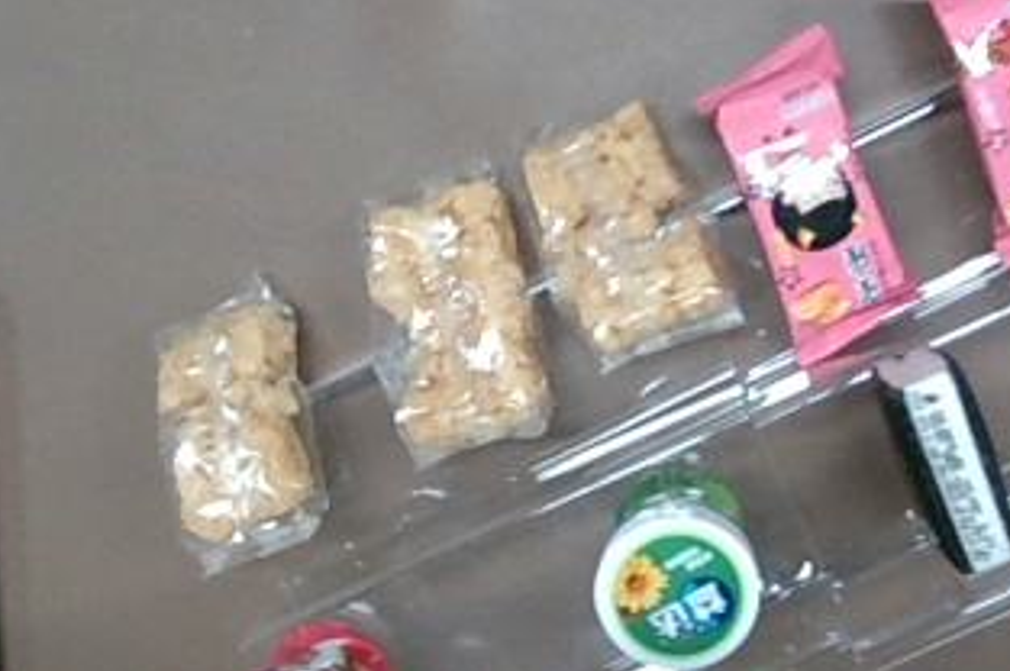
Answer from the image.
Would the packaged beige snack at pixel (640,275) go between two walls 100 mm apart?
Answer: Yes.
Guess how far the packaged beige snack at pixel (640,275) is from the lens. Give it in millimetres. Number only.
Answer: 514
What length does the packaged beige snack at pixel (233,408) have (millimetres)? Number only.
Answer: 109
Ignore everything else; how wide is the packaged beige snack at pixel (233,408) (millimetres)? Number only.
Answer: 62
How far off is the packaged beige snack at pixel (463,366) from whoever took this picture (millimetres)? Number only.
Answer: 526
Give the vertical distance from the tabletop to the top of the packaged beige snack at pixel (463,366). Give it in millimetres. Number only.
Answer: 59
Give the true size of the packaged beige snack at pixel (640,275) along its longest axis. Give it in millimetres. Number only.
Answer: 101
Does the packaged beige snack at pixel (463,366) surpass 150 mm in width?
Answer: No.
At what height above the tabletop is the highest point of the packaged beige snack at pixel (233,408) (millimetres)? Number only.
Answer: 59
